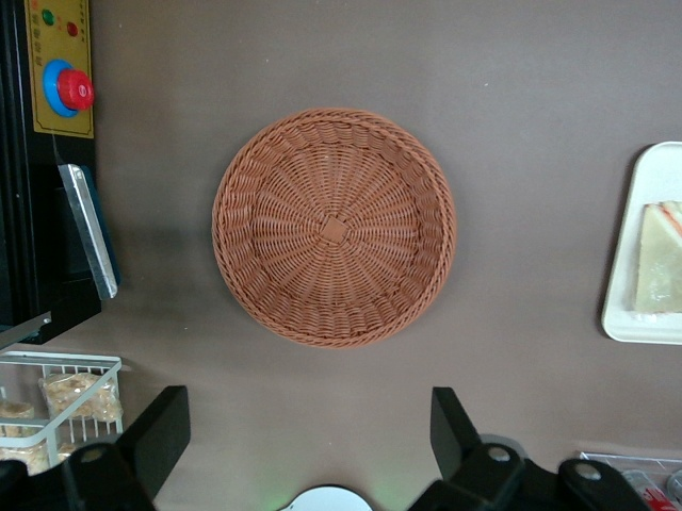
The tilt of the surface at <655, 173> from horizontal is 1°.
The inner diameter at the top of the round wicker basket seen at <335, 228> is 11 inches.
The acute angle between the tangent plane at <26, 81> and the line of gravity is 5°.
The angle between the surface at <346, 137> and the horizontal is 53°.
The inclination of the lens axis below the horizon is 76°.
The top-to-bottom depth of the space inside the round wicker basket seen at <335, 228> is 2 inches.
